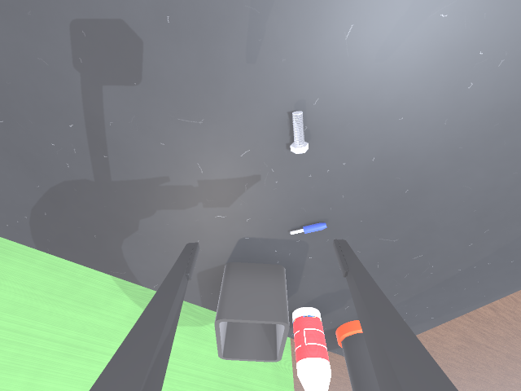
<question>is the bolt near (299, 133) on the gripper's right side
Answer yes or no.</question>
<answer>Yes.</answer>
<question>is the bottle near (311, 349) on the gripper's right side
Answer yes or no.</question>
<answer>Yes.</answer>
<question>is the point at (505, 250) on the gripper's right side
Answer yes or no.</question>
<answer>Yes.</answer>
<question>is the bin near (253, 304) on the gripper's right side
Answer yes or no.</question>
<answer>No.</answer>
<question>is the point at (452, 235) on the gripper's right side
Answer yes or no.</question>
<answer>Yes.</answer>
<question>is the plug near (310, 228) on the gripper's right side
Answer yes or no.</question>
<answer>Yes.</answer>
